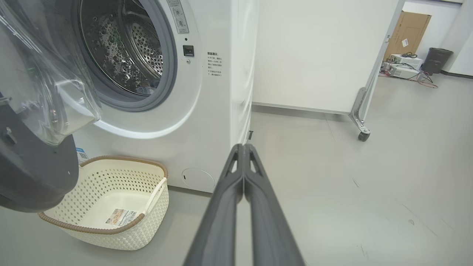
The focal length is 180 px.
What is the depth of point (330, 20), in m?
0.831
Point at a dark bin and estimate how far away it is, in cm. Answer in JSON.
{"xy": [434, 55], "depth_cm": 204.6}
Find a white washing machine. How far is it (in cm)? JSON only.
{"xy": [171, 74], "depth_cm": 42.6}
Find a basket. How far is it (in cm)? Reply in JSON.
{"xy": [111, 211], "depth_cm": 59.1}
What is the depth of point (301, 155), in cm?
89.3
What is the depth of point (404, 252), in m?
0.521
